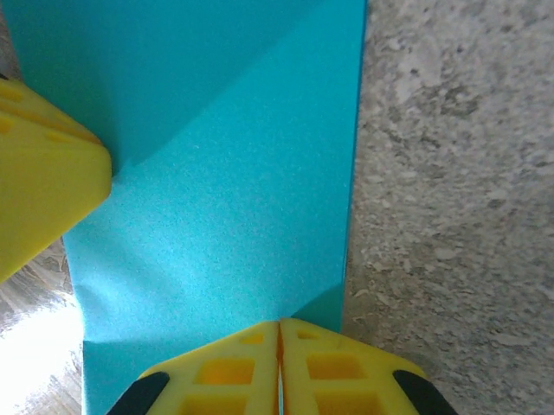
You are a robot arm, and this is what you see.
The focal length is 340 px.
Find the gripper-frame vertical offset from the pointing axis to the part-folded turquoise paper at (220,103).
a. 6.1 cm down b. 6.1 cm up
b. 6.1 cm up
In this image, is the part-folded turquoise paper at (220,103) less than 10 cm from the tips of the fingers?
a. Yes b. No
a. Yes
